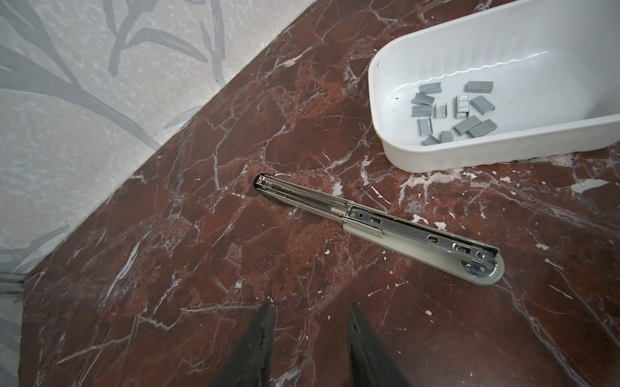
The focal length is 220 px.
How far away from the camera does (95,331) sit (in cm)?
32.8

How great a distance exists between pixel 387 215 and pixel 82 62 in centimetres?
53.2

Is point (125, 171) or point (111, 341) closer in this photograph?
point (111, 341)

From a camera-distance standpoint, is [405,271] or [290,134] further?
[290,134]

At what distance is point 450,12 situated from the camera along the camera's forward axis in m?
0.354

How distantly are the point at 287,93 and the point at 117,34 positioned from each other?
30.2cm

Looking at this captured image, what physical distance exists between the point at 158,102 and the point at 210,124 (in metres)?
0.127

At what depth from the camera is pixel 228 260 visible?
0.302 metres

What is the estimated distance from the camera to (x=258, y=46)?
50.8 cm

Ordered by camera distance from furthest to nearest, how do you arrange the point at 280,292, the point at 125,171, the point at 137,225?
1. the point at 125,171
2. the point at 137,225
3. the point at 280,292

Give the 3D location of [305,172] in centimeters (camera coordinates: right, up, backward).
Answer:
(-0.6, 2.8, -32.0)

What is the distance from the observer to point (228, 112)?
440 millimetres

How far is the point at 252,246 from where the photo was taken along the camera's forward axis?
0.980 feet

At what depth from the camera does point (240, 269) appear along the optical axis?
0.954 feet

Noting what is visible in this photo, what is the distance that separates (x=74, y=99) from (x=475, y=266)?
63.2cm

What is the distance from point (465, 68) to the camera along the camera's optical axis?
0.291 m

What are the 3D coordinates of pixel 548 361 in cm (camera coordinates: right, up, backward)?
(18.9, -12.4, -17.1)
